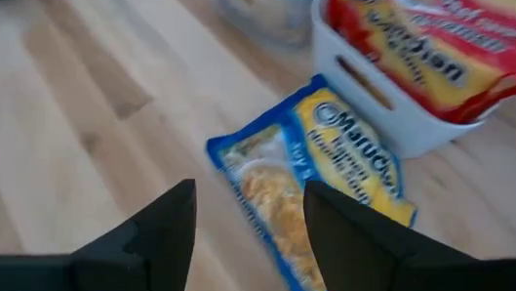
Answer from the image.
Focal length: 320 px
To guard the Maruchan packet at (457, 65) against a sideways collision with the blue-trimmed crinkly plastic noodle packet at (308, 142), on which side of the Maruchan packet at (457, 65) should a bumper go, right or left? left
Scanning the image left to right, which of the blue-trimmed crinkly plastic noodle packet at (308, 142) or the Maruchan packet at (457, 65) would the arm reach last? the Maruchan packet
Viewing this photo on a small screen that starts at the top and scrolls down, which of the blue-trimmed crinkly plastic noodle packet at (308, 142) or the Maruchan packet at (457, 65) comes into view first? the Maruchan packet
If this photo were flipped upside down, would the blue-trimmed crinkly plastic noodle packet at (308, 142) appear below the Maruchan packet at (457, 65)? no
